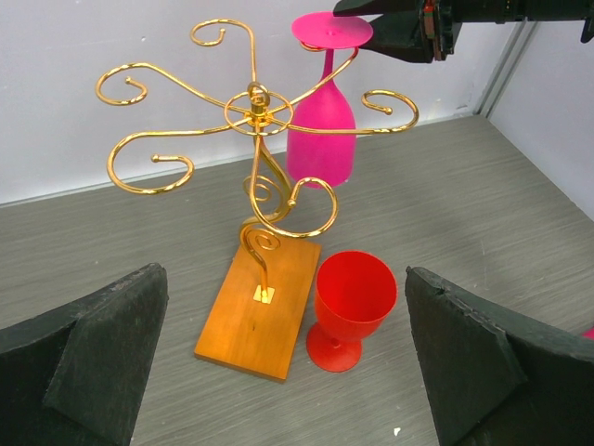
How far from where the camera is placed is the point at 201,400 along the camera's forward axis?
0.481m

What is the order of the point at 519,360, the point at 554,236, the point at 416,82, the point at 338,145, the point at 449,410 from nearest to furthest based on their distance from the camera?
the point at 519,360 < the point at 449,410 < the point at 338,145 < the point at 554,236 < the point at 416,82

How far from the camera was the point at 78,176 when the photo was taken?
2.227 feet

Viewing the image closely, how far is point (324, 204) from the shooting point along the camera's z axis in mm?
699

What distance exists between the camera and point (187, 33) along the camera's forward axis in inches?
22.68

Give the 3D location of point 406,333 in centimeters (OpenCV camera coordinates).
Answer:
(15.3, 15.3, 55.9)

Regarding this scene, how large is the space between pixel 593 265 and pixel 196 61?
0.719m

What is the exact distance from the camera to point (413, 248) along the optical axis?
653 mm

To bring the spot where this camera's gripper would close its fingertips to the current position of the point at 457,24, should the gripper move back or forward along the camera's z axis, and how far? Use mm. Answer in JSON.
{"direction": "forward", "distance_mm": 207}

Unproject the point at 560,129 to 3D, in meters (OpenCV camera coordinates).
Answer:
(0.506, -0.179, 0.771)

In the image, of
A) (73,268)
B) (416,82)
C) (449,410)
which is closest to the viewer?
(449,410)

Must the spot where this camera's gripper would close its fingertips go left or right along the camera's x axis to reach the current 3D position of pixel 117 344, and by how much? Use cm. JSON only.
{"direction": "left", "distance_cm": 4.4}

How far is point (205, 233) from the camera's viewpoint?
2.099 ft

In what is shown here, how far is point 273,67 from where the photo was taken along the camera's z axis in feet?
2.184

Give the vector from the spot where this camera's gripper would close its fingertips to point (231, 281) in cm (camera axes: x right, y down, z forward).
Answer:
(-8.8, 6.3, 41.8)

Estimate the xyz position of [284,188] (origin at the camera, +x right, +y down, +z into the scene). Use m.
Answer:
(-0.012, -0.033, 0.382)

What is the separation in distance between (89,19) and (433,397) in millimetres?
594

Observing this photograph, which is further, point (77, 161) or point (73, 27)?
point (77, 161)

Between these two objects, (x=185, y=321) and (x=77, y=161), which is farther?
(x=77, y=161)

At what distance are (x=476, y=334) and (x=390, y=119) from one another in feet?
2.667

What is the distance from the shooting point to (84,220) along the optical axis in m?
0.637

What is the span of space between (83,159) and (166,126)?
0.482 feet

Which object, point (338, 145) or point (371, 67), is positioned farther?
point (371, 67)

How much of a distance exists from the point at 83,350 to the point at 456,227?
2.235 ft

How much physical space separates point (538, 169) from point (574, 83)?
167mm

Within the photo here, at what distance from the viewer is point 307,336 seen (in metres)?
0.540

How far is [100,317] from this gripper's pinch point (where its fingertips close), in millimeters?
68
